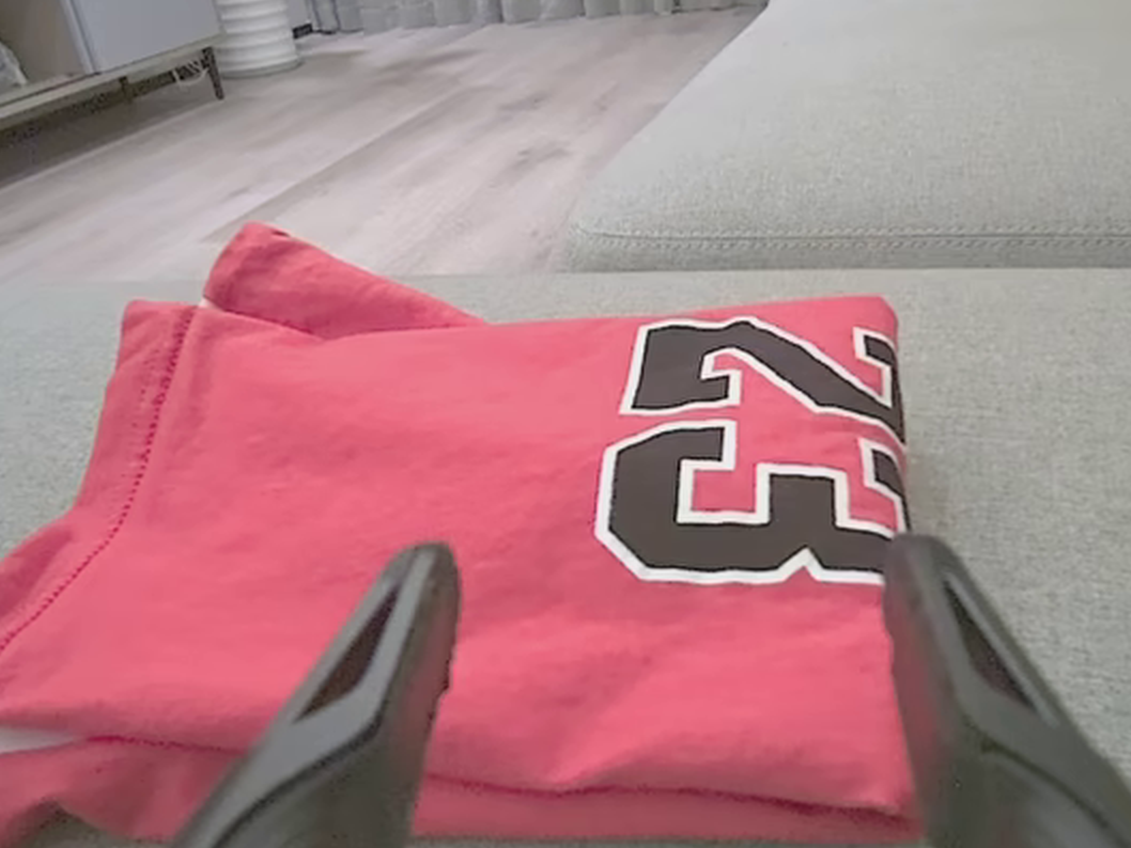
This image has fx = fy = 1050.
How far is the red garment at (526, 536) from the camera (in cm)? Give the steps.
Real span ~ 20.0 cm
Opposite edges: (9, 556), (900, 523)
Span in pixels = sqrt((900 - 9)**2 + (556 - 523)**2) = 892 px
Depth = focal length * real span / span in pixels = 1050 * 20.0 / 892 = 23.5 cm
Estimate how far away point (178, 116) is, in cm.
277.0
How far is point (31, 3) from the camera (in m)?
2.42
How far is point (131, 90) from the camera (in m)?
3.08
